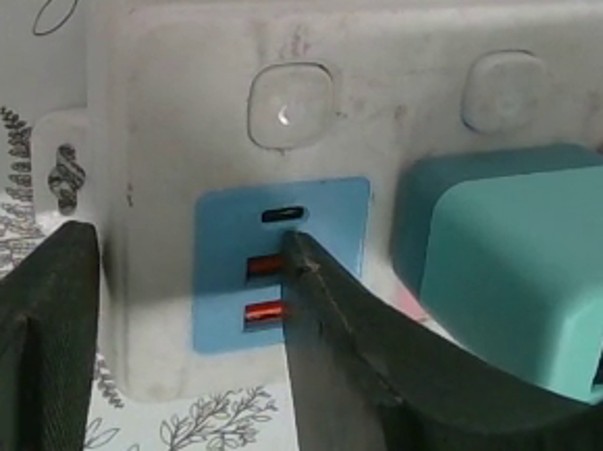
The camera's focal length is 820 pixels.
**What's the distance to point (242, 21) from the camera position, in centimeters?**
12.9 cm

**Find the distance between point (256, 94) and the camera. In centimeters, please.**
13.5 cm

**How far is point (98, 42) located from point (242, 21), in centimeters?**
2.8 cm

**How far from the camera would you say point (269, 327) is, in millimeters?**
159 mm

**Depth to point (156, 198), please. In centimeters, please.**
13.7 cm

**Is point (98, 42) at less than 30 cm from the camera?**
Yes

